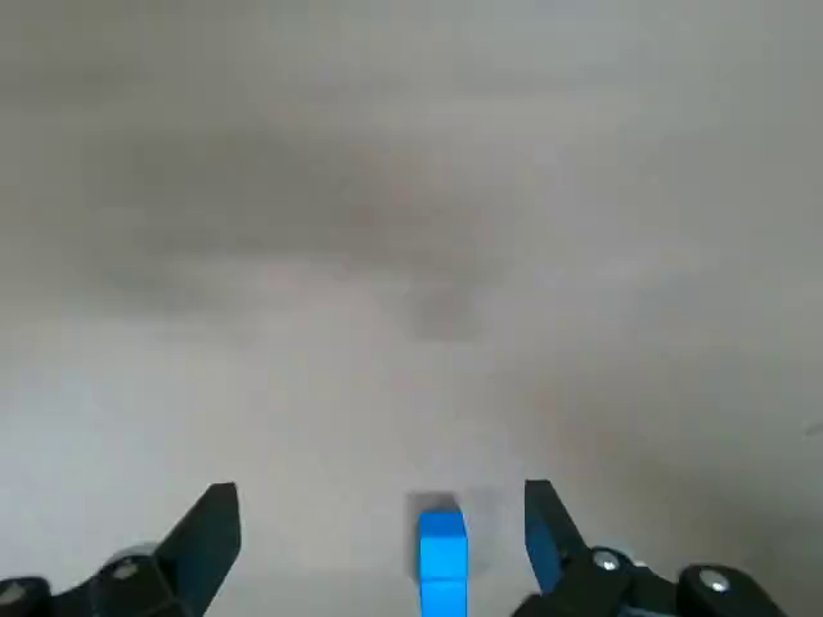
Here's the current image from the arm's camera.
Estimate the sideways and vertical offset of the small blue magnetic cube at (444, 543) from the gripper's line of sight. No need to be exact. right 22 millimeters, down 51 millimeters
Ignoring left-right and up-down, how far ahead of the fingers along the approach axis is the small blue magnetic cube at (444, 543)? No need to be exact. 51 millimeters
